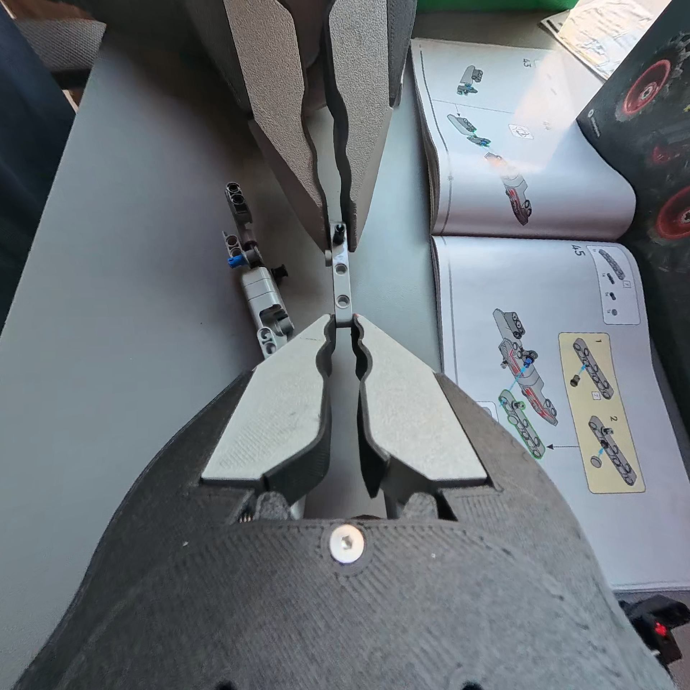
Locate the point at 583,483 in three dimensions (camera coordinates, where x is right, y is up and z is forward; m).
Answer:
(0.124, -0.072, 0.151)

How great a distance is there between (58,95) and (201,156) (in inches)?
4.81

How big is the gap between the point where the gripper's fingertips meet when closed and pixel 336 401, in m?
0.045

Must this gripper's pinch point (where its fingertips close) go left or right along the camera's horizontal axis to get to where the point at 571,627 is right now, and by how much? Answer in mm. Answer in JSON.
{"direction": "right", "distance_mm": 33}

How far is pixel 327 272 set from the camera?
17.8cm

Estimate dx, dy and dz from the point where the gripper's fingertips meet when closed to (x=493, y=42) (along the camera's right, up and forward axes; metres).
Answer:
(0.128, 0.246, 0.096)

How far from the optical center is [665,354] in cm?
17.1

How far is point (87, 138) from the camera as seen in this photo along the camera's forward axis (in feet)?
0.639

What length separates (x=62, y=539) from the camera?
13.1 centimetres

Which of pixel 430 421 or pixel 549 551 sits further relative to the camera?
pixel 430 421

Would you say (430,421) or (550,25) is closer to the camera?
(430,421)

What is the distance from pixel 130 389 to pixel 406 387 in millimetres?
146

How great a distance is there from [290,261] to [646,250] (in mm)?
220

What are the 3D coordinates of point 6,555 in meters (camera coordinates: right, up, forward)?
(-0.150, -0.093, 0.128)

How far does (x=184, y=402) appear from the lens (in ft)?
0.497

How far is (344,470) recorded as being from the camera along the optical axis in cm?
14.7

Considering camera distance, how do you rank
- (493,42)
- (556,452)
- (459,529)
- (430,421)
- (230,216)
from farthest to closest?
(493,42) → (230,216) → (556,452) → (430,421) → (459,529)

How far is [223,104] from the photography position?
21.1 centimetres

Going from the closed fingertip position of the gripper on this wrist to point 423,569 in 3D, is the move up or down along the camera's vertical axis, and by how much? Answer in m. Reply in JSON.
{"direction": "down", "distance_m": 0.050}

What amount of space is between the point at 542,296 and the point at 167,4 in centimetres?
32.7

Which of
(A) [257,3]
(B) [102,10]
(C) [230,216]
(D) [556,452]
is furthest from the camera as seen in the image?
(B) [102,10]

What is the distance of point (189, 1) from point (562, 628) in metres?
0.200

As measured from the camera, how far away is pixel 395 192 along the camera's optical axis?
0.652 ft

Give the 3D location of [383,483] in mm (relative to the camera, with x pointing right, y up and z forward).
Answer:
(10, -35, 73)

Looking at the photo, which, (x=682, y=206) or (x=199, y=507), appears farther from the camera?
(x=682, y=206)

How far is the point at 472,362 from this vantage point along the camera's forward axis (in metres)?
0.166

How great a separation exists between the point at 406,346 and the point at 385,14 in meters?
0.146
